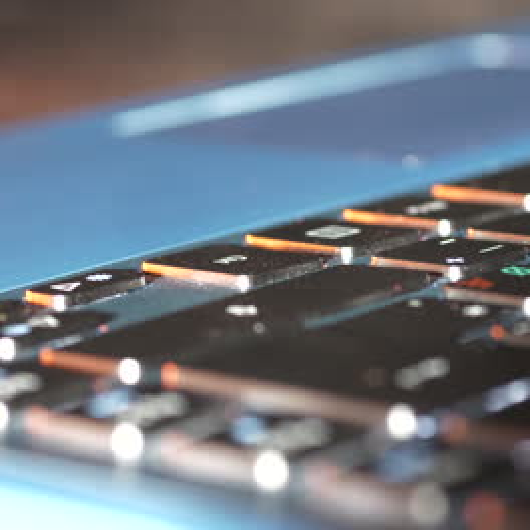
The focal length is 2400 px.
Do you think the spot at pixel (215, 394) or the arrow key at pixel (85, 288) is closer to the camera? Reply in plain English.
The spot at pixel (215, 394) is closest.
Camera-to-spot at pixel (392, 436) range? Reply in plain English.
Maybe 22.9 cm.
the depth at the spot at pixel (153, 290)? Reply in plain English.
The spot at pixel (153, 290) sits about 29.0 cm away.
